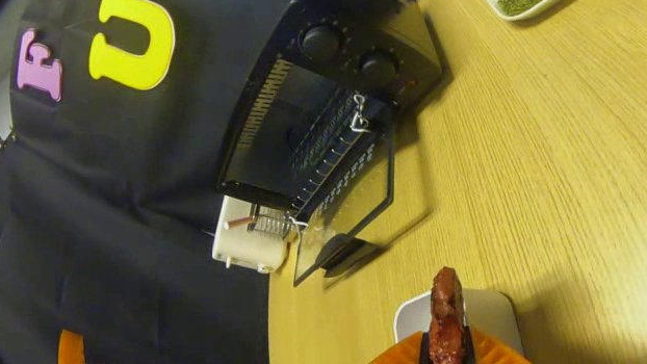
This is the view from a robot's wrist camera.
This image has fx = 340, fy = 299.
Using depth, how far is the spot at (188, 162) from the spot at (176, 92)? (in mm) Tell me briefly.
Estimated: 269 millimeters.

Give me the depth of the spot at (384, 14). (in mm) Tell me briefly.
About 324 millimeters from the camera.

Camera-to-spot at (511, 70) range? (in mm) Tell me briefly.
Roughly 229 millimeters.

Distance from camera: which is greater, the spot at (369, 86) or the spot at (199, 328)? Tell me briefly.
The spot at (199, 328) is farther.

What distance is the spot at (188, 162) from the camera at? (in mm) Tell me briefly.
Its depth is about 1005 millimeters.

